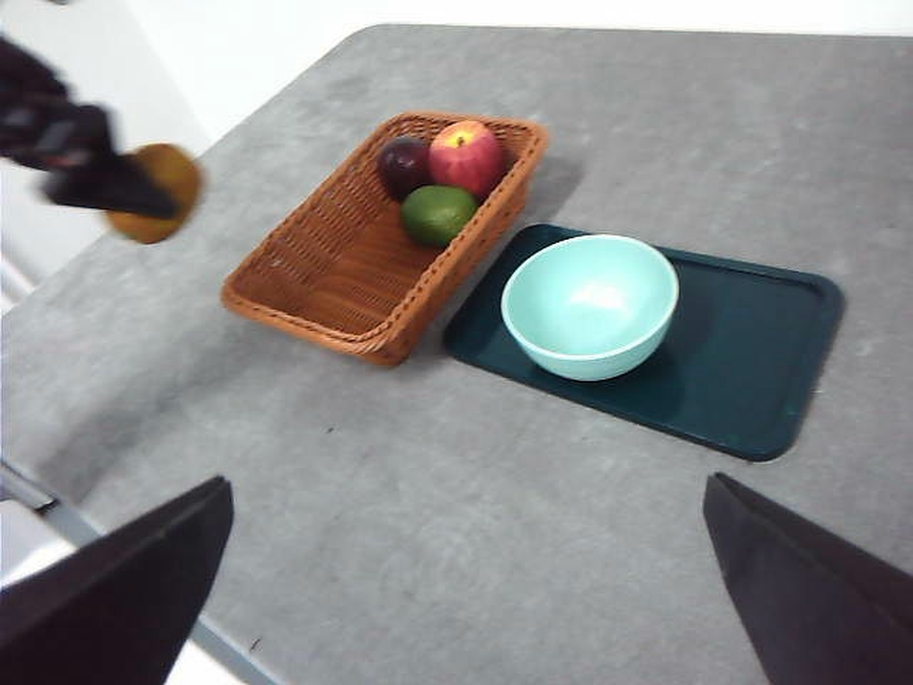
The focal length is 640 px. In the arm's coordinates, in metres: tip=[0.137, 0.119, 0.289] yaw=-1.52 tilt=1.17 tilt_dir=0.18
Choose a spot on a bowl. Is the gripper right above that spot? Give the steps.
Bowl: pixel (591, 304)
Where the gripper would land: below the picture
Error right in the picture: about 0.024 m
Error up in the picture: about 0.303 m
Picture right, in the arm's axes = (cos(yaw), sin(yaw)) = (cos(-1.52), sin(-1.52)) = (0.051, -0.999)
Picture up, in the arm's axes = (-sin(yaw), cos(yaw)) = (0.999, 0.051)
Move = error right * picture right + error up * picture up = 0.024 * (0.051, -0.999) + 0.303 * (0.999, 0.051) = (0.304, -0.009) m
Target = tip + move = (0.137, 0.119) + (0.304, -0.009) = (0.441, 0.110) m
Length of the move = sqrt(0.304^2 + (-0.009)^2) = 0.304 m
Lined up (within 0.02 m)? 0.304 >= 0.02, so no
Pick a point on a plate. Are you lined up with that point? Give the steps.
Plate: pixel (755, 356)
Where the gripper would land: below the picture
Error right in the picture: about 0.124 m
Error up in the picture: about 0.240 m
Picture right, in the arm's axes = (cos(yaw), sin(yaw)) = (cos(-1.52), sin(-1.52)) = (0.051, -0.999)
Picture up, in the arm's axes = (-sin(yaw), cos(yaw)) = (0.999, 0.051)
Move = error right * picture right + error up * picture up = 0.124 * (0.051, -0.999) + 0.240 * (0.999, 0.051) = (0.246, -0.112) m
Target = tip + move = (0.137, 0.119) + (0.246, -0.112) = (0.383, 0.007) m
Length of the move = sqrt(0.246^2 + (-0.112)^2) = 0.270 m
Lined up (within 0.02 m)? 0.270 >= 0.02, so no
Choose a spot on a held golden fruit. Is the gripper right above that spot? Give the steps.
Held golden fruit: pixel (176, 167)
Where the gripper would land: below the picture
Error right in the picture: about -0.220 m
Error up in the picture: about 0.320 m
Picture right, in the arm's axes = (cos(yaw), sin(yaw)) = (cos(-1.52), sin(-1.52)) = (0.051, -0.999)
Picture up, in the arm's axes = (-sin(yaw), cos(yaw)) = (0.999, 0.051)
Move = error right * picture right + error up * picture up = -0.220 * (0.051, -0.999) + 0.320 * (0.999, 0.051) = (0.308, 0.236) m
Target = tip + move = (0.137, 0.119) + (0.308, 0.236) = (0.445, 0.355) m
Length of the move = sqrt(0.308^2 + 0.236^2) = 0.388 m
Lined up (within 0.02 m)? 0.388 >= 0.02, so no
